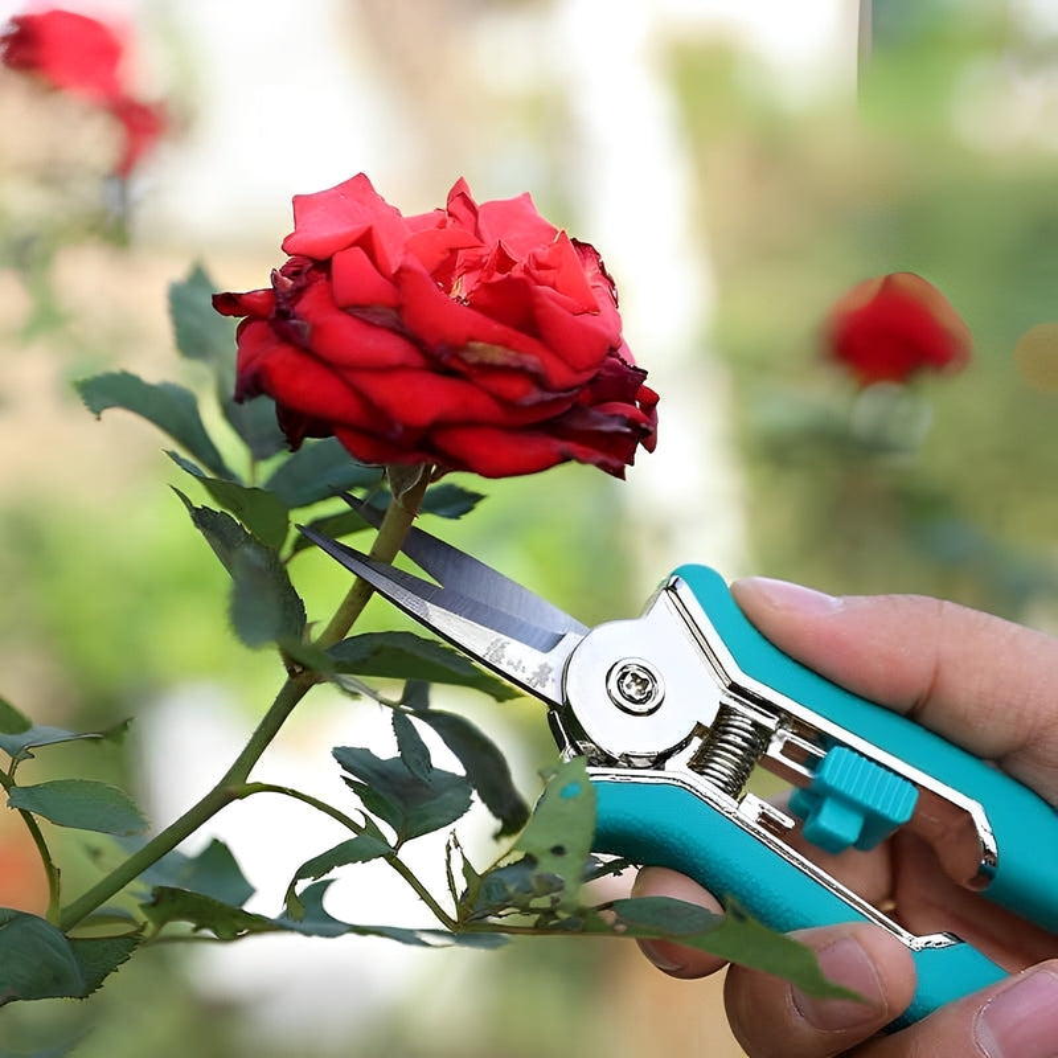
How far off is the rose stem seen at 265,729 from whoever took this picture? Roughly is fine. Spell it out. twelve inches
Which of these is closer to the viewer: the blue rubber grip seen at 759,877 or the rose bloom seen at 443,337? the rose bloom
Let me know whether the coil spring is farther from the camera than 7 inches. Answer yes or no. yes
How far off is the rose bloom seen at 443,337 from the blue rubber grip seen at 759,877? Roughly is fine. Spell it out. five inches
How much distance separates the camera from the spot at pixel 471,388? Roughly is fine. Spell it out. eleven inches
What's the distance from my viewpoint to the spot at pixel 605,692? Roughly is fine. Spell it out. fourteen inches
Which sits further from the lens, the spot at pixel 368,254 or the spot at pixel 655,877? the spot at pixel 655,877
